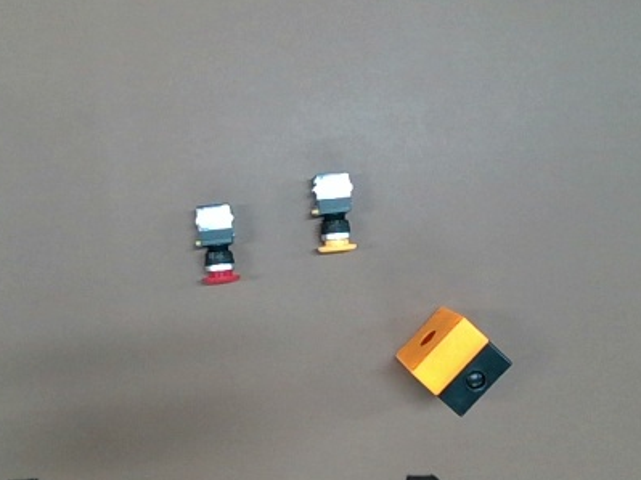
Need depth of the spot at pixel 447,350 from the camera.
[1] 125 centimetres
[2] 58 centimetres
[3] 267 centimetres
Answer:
2
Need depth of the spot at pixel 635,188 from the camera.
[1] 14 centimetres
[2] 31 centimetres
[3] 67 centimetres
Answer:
3
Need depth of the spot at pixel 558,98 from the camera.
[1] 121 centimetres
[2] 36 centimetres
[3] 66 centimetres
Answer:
3
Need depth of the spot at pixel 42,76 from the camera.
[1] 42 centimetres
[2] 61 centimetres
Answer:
2
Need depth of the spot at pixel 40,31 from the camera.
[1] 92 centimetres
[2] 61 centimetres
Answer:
2
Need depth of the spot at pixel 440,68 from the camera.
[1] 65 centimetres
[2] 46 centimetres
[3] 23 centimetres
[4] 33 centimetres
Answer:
1
